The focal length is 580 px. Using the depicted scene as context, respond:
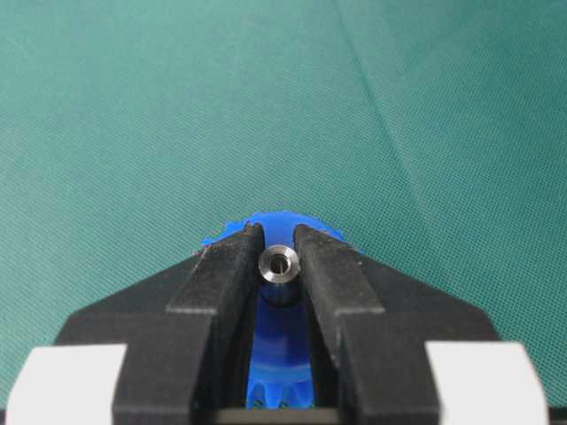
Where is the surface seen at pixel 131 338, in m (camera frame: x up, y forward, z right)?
(-0.016, 0.077, -0.020)

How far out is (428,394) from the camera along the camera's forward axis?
0.068 meters

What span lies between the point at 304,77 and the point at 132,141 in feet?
0.266

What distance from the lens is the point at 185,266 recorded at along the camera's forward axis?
109 mm

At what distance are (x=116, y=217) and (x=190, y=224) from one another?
1.12 inches

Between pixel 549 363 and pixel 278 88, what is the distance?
6.08 inches

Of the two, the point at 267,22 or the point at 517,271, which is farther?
the point at 267,22

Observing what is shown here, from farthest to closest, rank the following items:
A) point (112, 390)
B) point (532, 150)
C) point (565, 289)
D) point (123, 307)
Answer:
point (532, 150), point (565, 289), point (123, 307), point (112, 390)

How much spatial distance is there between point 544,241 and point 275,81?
0.429 feet

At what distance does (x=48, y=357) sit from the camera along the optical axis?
0.072 meters

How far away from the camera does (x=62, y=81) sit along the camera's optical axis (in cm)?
24.9

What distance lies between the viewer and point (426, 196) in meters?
0.234

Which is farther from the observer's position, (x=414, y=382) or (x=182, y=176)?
(x=182, y=176)

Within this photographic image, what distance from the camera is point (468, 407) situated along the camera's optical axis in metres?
0.066

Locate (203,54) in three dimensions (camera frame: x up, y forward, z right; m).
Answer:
(0.075, 0.261, -0.035)

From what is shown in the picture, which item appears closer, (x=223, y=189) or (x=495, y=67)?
(x=223, y=189)

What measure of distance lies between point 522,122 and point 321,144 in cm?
9.1

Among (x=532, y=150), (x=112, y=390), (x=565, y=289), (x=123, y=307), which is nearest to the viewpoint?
(x=112, y=390)

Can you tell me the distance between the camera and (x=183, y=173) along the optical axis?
0.232m

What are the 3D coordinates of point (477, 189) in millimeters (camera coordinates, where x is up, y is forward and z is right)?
(13, 237, 81)

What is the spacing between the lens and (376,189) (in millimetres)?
234

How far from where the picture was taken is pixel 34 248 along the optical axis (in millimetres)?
214

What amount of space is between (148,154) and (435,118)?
0.125 m
